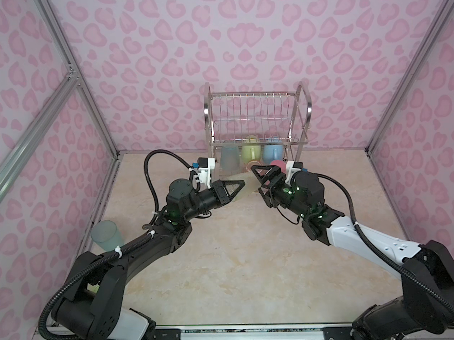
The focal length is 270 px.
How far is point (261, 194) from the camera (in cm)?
82.3
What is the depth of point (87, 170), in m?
1.067
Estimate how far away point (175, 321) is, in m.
0.792
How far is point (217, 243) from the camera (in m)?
0.948
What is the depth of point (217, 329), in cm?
78.0
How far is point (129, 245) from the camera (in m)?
0.532
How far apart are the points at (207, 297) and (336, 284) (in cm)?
41.1
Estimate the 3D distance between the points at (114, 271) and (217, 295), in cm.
46.9
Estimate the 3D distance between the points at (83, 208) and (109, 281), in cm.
70.0
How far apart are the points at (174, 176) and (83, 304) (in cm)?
73.4
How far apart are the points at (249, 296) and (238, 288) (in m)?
0.040
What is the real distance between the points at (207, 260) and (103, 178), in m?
0.617
